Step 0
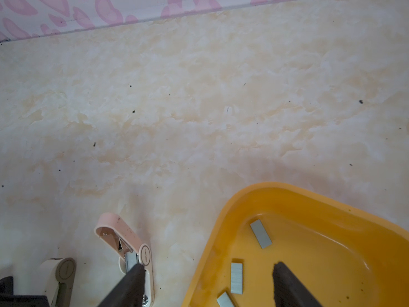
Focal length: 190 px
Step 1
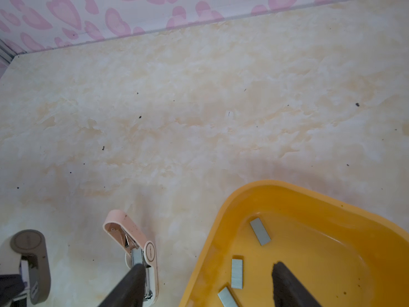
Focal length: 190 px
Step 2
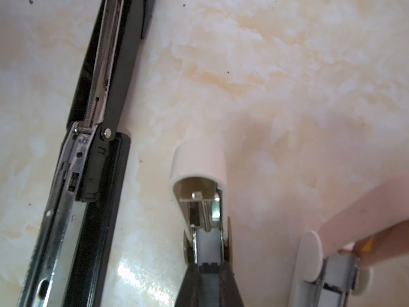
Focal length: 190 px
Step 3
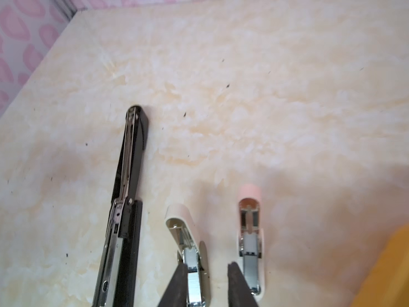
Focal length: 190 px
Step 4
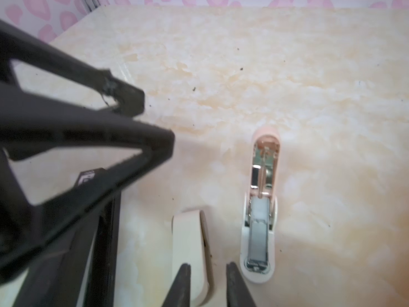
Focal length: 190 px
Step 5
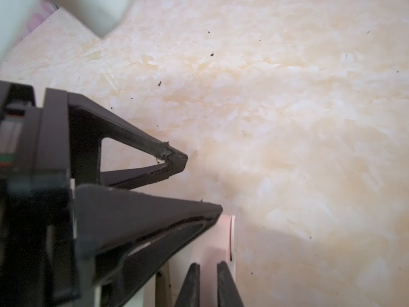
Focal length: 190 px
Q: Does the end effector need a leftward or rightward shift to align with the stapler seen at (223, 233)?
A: I'd say right.
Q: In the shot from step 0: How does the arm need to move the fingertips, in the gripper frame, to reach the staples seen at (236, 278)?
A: 3.3 centimeters to the right, 9.9 centimeters down and 6.4 centimeters forward in the gripper frame.
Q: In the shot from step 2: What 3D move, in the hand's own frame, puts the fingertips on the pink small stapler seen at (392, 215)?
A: You'd move 6.3 centimeters to the right, 4.5 centimeters up and 1.3 centimeters back.
